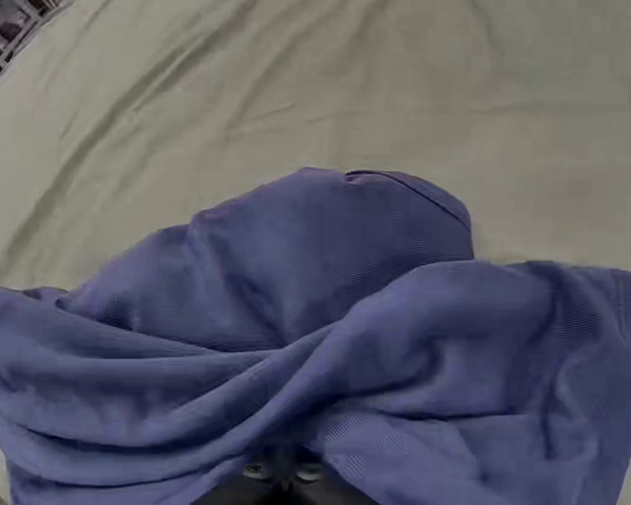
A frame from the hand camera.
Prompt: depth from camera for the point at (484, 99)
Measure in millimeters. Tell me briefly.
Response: Somewhere near 156 millimetres.

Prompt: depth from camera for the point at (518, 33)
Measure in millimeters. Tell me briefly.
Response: Somewhere near 169 millimetres.

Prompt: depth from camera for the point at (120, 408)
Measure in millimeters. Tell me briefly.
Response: Somewhere near 154 millimetres.

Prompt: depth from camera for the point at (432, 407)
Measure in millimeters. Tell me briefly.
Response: Somewhere near 130 millimetres.

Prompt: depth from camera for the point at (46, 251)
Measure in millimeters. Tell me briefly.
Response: Somewhere near 228 millimetres.

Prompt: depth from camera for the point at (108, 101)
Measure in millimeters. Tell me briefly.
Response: Somewhere near 290 millimetres.

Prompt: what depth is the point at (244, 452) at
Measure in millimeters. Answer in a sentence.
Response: The camera is 145 millimetres from the point at (244, 452).

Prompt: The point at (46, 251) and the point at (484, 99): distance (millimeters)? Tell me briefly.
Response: Somewhere around 308 millimetres.

